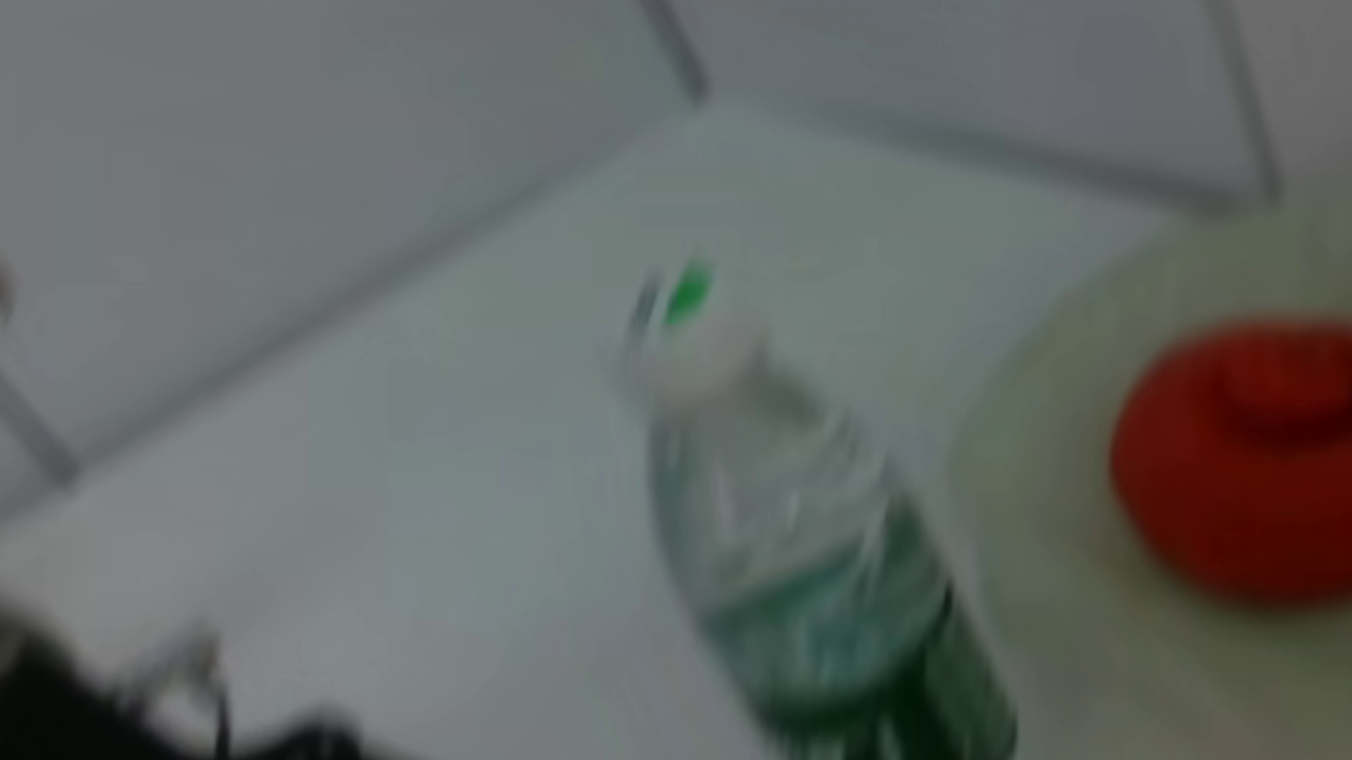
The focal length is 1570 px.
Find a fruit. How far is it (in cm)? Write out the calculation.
Position in the image: (1283, 455)
Endpoints: (1285, 317), (1285, 608)
Size in pixels = 608 - 317 = 291 px
Physical size ≈ 7.6 cm
Depth = focal length · physical size / size in pixels = 1570 · 7.6 / 291 = 41.0 cm
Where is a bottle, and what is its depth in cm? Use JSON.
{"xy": [834, 623], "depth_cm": 33.9}
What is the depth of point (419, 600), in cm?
57.3
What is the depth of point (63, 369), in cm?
78.9
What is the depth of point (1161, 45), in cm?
57.4
